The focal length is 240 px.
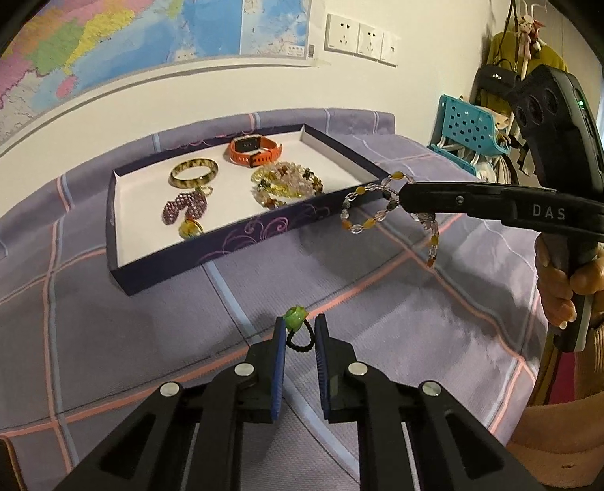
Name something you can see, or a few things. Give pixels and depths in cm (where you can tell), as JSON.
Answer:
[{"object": "tray", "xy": [234, 237], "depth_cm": 18.7}, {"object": "bangle", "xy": [193, 173]}, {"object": "green charm", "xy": [296, 317], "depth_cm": 12.6}, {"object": "watch", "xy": [254, 148]}, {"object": "bedspread", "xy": [396, 327], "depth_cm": 16.0}]

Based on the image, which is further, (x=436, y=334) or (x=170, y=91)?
(x=170, y=91)

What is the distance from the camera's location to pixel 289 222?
0.711ft

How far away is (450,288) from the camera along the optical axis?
0.191 meters

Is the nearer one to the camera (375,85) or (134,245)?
(134,245)

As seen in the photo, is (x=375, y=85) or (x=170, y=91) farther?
(x=375, y=85)

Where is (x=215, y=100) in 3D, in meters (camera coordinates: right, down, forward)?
(-0.141, -0.245, 0.334)

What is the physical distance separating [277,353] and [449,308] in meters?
0.164

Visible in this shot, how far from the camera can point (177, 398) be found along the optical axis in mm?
57

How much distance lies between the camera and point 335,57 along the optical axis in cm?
39.5

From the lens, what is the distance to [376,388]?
0.210ft

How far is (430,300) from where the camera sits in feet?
0.592

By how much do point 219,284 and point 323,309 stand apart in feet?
0.262

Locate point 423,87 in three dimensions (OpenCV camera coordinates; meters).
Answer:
(0.394, -0.526, 0.594)

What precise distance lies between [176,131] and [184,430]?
1.284 feet

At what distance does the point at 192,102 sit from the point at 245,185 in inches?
7.99

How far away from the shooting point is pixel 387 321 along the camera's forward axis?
0.164 m

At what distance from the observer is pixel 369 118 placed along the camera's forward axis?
0.530m
